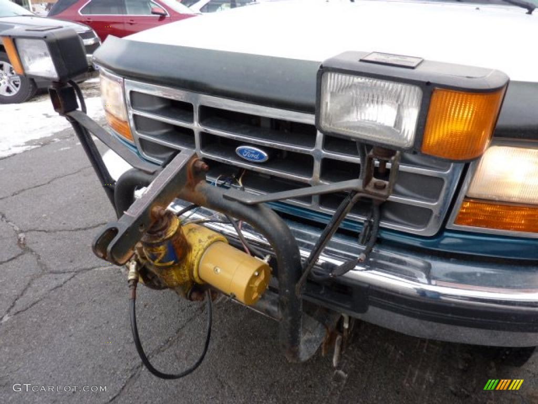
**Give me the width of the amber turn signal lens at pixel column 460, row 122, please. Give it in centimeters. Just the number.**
10.5

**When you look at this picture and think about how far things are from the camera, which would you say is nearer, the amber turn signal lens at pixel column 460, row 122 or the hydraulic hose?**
amber turn signal lens

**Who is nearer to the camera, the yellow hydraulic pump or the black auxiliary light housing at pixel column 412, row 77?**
black auxiliary light housing

